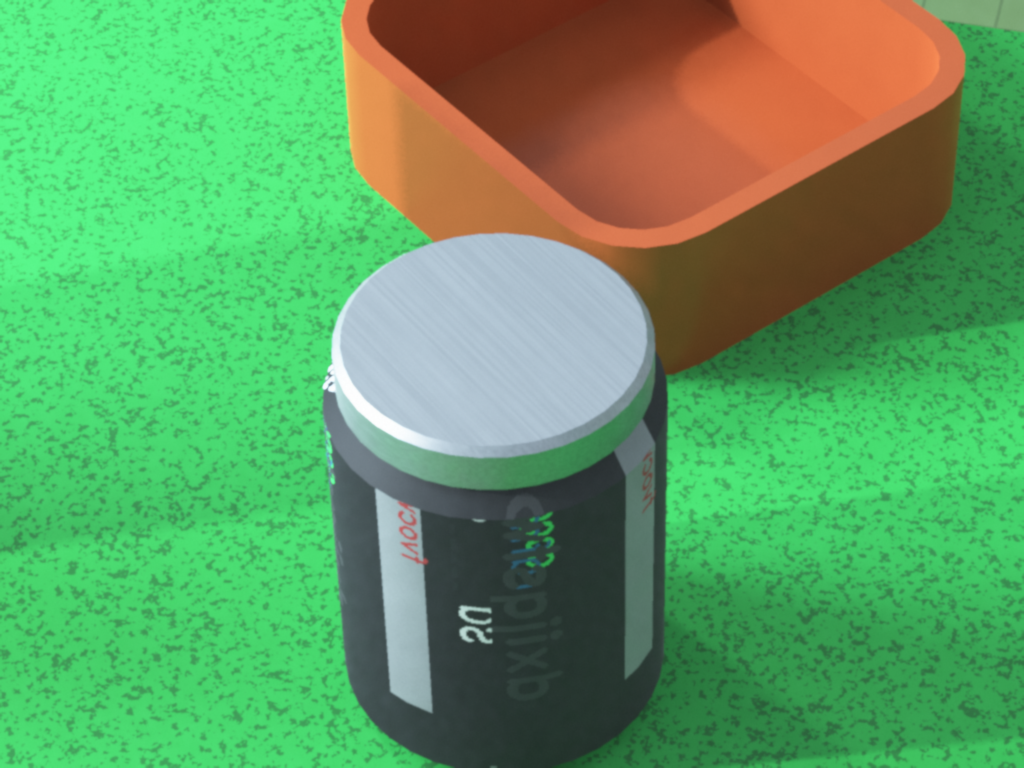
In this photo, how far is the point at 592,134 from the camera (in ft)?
3.378

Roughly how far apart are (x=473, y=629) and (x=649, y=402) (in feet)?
0.238

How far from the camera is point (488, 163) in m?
0.945

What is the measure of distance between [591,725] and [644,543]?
0.190ft

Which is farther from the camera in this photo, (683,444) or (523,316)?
(683,444)

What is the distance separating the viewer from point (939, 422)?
0.938 m

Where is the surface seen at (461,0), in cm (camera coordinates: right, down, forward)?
(-1.6, -12.3, 103.3)

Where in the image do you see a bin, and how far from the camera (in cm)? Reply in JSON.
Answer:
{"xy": [666, 140], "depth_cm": 102.7}

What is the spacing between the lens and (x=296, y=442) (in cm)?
93.8

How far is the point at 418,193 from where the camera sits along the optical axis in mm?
993

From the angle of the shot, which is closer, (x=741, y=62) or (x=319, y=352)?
(x=319, y=352)

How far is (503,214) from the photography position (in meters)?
0.952

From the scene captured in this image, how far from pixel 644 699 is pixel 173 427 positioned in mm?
177

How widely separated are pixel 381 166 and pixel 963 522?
0.222 meters

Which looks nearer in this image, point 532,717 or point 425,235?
point 532,717

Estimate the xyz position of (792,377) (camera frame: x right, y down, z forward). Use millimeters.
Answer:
(83, -2, 953)

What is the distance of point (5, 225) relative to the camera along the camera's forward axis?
1.009 m

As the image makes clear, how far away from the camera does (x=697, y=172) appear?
39.97 inches
